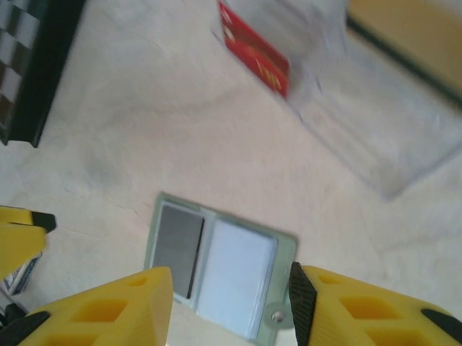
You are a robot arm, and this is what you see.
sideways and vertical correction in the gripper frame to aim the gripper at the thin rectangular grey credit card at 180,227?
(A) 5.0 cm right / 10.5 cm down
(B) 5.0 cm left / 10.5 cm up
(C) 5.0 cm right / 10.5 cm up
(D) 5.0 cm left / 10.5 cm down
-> D
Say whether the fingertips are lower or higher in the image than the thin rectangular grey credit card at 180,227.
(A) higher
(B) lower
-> B
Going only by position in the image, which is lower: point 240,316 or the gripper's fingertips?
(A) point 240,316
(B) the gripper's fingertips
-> A
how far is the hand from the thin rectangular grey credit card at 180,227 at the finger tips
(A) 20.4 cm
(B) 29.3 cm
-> A
